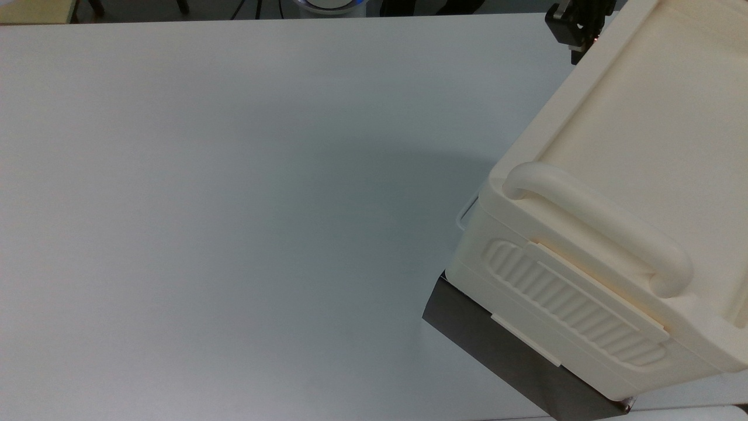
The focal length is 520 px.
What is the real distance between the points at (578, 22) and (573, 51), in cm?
3.8
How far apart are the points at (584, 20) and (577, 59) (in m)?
0.052
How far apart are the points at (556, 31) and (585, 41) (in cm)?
4.6
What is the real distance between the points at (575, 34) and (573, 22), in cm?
1.7
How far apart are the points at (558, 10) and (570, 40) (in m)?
0.050
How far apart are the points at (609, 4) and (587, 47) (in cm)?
5.3
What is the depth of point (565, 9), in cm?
54.7
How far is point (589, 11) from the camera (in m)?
0.564
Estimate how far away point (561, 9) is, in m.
0.545
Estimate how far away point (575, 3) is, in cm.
55.1
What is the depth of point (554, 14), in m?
0.548
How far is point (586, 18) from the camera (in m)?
0.573
